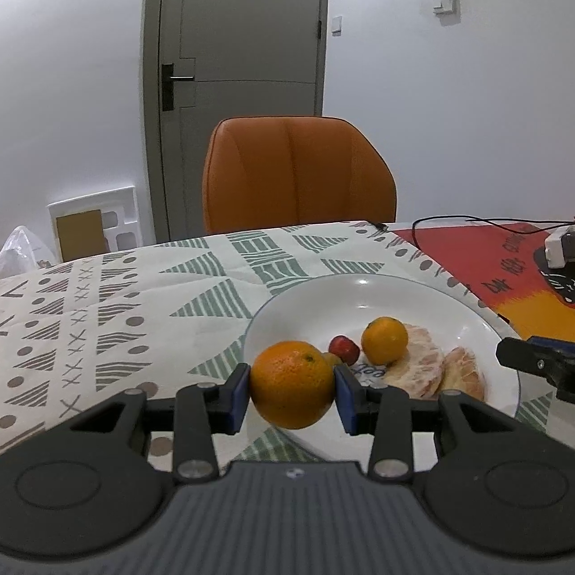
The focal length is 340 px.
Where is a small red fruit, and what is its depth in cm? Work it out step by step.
Position in the image: (342, 347)
Edges: (331, 340), (358, 358)
Size in pixels = sqrt((358 - 331)^2 + (358 - 340)^2) = 32 px
Actual size: about 2.5 cm
Distance from the camera = focal length * actual size / size in pixels = 340 * 2.5 / 32 = 26.6 cm
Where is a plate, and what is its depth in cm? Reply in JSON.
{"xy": [320, 309], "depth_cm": 28.8}
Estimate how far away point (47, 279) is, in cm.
35.1
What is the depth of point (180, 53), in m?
1.158
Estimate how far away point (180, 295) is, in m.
0.331
